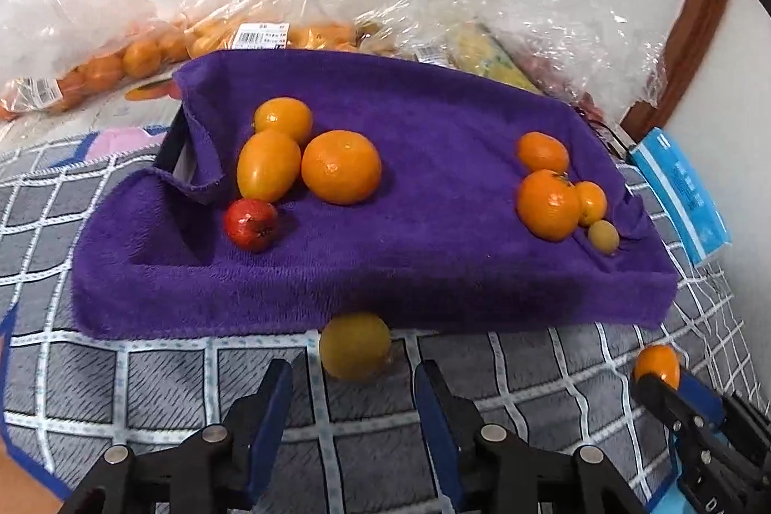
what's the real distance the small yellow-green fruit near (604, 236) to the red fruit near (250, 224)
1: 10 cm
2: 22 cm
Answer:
2
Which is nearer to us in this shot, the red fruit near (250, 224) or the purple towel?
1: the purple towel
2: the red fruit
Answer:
2
